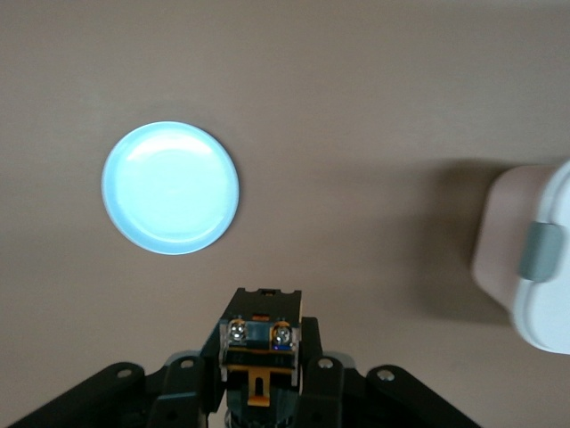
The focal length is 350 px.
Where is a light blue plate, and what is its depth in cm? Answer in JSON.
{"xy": [171, 186], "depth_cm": 49.3}
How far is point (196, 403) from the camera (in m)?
0.090
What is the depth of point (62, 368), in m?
0.544
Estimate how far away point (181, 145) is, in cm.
48.1
